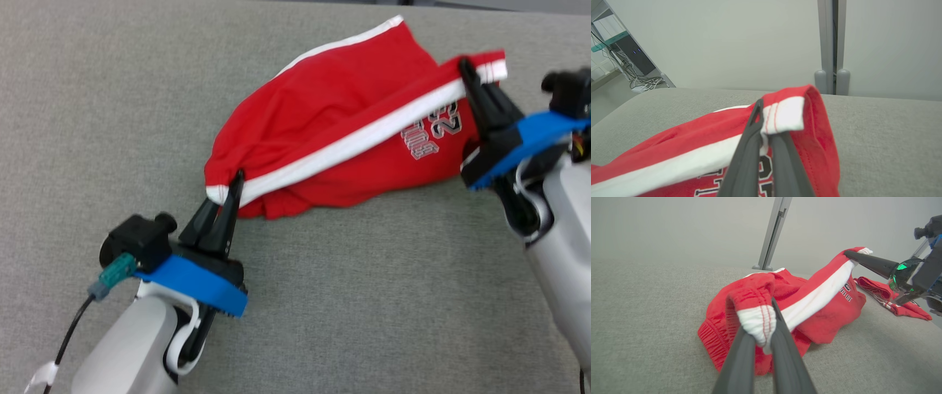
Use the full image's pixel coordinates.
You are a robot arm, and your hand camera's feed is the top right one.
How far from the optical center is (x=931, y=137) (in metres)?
0.16

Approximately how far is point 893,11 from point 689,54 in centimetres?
79.9

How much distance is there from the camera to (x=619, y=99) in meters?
1.72

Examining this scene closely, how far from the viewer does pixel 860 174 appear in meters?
0.15

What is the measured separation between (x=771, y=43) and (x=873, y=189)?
47.7cm

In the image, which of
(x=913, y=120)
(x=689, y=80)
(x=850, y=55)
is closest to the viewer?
(x=913, y=120)

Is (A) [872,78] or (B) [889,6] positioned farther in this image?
(A) [872,78]

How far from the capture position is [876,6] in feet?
1.11

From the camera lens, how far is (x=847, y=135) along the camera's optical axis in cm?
18.7

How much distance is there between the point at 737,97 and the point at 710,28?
0.40 meters

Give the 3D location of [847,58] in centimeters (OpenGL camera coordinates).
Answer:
(25.1, 12.4, -45.2)

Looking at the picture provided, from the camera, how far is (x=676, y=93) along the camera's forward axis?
1.407 feet

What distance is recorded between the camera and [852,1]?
1.156ft

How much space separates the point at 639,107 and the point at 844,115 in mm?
511

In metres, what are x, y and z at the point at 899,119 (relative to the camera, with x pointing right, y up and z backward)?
(0.176, -0.027, -0.190)

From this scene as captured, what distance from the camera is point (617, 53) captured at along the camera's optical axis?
144.7 cm

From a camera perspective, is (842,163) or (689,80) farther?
(689,80)
